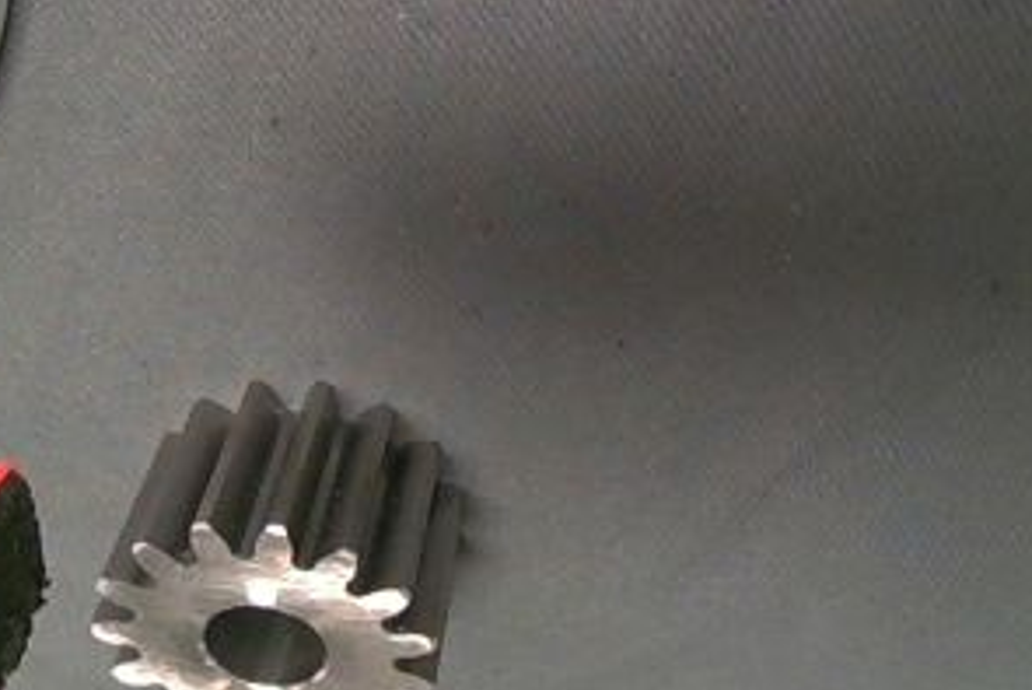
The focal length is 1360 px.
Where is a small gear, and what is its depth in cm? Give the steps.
Position in the image: (285, 569)
Endpoints: (119, 534), (453, 593)
Span in pixels = √((453 − 119)² + (593 − 534)²) = 339 px
Physical span ≈ 4.1 cm
Depth = focal length × physical span ÷ span in pixels = 1360 × 4.1 ÷ 339 = 16.4 cm
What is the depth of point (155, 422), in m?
0.176
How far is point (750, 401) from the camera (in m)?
0.168
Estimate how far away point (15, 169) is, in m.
0.155
